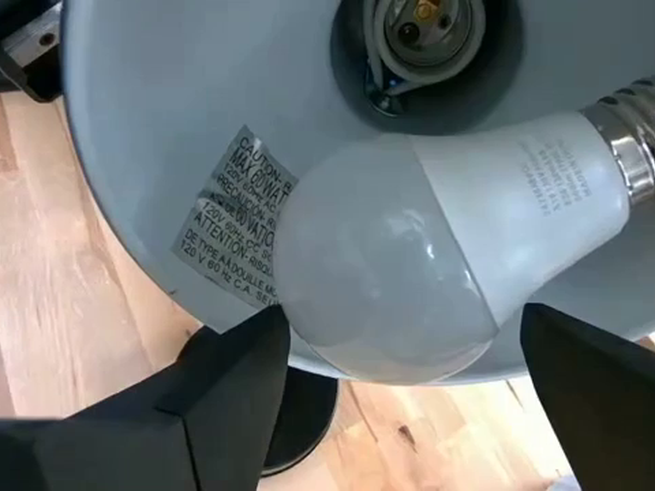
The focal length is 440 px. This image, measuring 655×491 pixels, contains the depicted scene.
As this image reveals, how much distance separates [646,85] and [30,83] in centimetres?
22.6

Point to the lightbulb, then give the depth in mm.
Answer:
(455,232), 85 mm

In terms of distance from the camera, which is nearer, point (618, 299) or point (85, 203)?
point (618, 299)

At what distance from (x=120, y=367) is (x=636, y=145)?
0.363 meters

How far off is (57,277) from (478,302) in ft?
1.274

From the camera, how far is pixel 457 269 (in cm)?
8.4

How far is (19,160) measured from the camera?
43.7 centimetres

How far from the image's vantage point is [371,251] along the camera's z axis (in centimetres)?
8.8

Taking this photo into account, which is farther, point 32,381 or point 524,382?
point 524,382

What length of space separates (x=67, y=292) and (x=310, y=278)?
1.153 ft

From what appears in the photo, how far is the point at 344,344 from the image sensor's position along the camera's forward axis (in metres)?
0.092

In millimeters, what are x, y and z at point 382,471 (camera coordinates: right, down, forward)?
(44, 178, 342)

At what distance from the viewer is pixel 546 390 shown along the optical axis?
88 millimetres

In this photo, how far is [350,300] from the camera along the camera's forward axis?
0.089 metres

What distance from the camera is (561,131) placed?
3.78 inches

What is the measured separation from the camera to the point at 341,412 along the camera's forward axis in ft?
1.184

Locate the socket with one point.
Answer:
[426, 32]

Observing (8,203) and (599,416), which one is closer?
(599,416)

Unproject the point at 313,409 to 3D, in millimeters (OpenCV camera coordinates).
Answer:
(-11, 132, 356)
